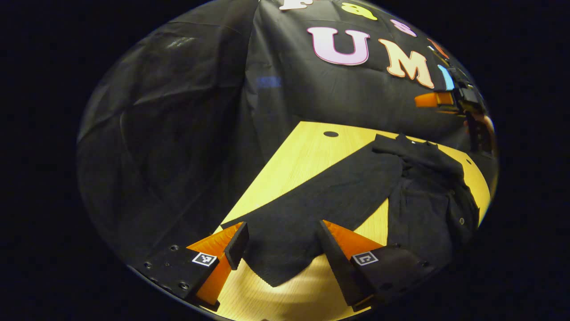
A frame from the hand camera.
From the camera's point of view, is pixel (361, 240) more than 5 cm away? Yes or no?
Yes.
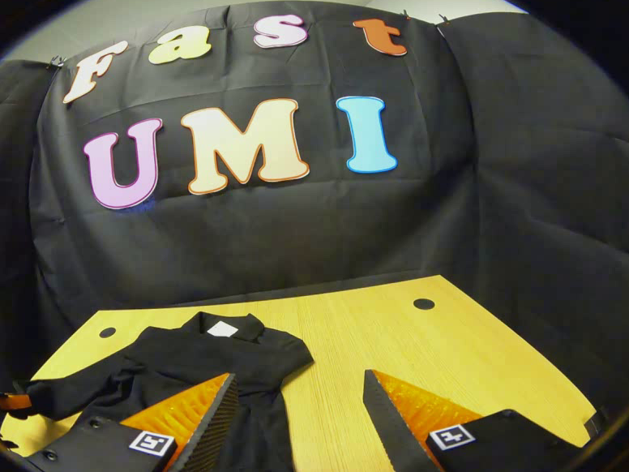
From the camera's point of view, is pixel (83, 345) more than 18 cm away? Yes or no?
Yes.
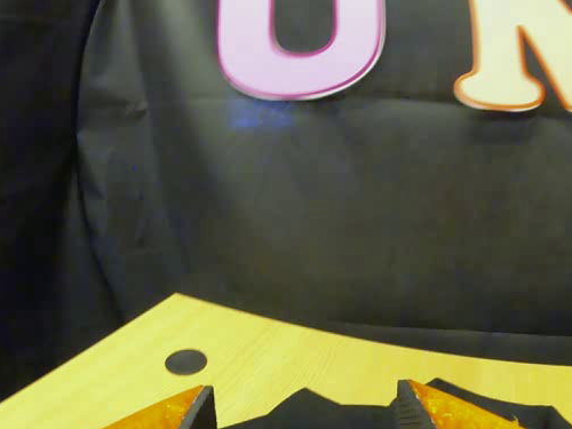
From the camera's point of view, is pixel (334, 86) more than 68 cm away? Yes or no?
No.
